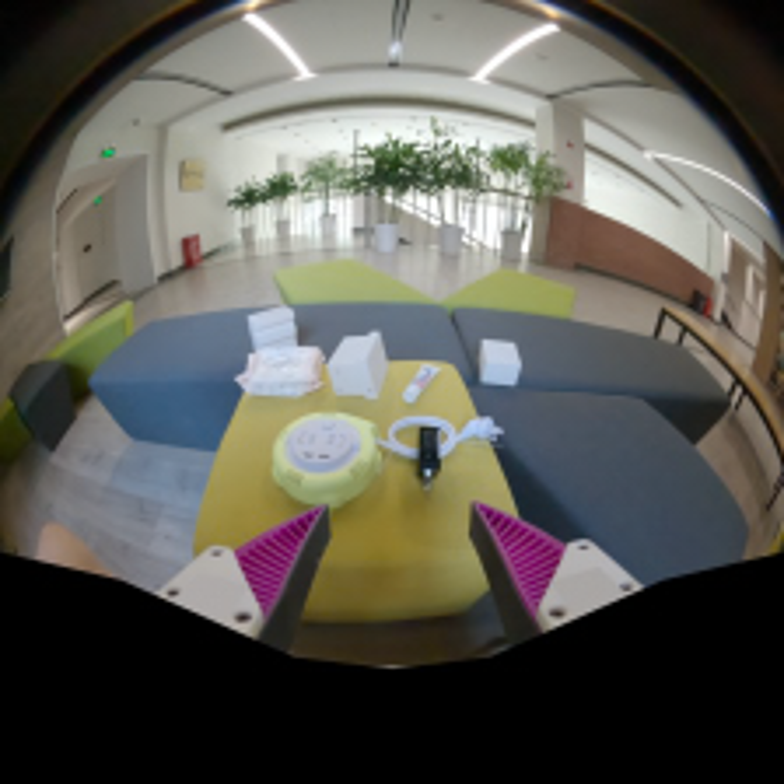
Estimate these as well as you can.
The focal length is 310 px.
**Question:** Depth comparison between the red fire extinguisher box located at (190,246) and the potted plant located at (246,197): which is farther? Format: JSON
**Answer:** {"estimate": "potted plant"}

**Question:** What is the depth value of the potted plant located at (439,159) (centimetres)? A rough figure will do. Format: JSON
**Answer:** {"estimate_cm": 305}

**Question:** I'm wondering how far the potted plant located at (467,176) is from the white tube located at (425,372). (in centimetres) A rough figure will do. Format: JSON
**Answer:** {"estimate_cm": 399}

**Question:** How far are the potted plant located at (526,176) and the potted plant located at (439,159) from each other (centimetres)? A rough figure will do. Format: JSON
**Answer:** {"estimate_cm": 130}

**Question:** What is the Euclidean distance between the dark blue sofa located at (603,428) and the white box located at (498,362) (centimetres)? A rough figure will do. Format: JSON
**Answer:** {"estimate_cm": 27}

